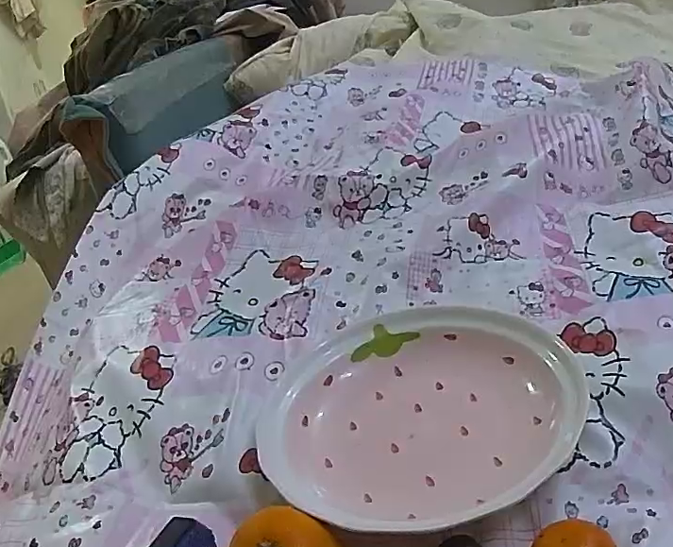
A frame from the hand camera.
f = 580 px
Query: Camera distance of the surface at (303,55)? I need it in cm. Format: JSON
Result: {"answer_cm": 102.4}
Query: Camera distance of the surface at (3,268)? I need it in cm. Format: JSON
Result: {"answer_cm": 252.5}
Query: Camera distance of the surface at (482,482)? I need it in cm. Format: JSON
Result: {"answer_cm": 29.5}
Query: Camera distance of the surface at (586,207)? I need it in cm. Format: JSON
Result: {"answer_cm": 51.6}
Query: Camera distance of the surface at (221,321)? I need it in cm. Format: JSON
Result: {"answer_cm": 48.4}
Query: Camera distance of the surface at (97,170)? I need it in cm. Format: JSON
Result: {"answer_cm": 65.7}
